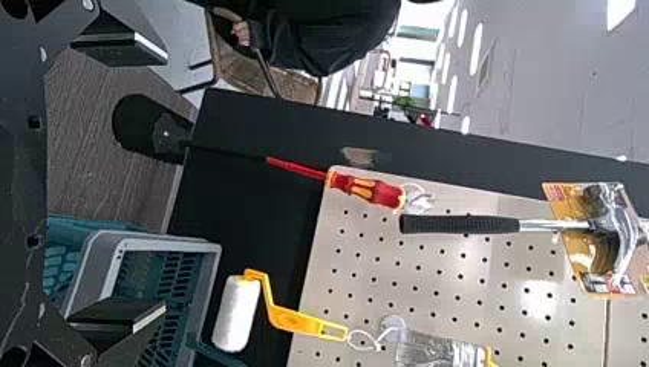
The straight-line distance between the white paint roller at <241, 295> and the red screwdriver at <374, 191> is 19.8 cm.
